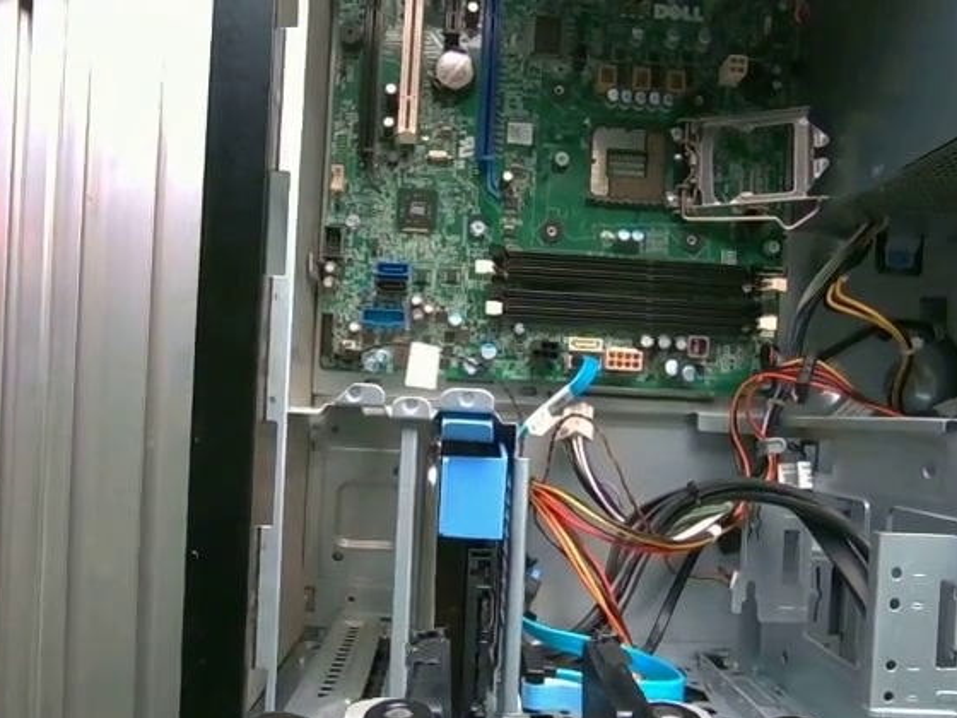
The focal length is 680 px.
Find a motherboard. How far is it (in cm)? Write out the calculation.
Position in the image: (571, 257)
Endpoints: (325, 197), (810, 197)
Span in the image = 810 - 325 = 485 px
Real span ~ 24.7 cm
Distance = focal length * real span / span in the image = 680 * 24.7 / 485 = 34.6 cm
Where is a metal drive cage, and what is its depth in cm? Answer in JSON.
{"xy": [351, 515], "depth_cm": 37.1}
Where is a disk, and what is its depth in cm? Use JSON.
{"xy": [472, 624], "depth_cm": 22.1}
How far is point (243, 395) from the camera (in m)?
0.198
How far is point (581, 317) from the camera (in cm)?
35.3
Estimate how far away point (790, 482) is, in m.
0.326
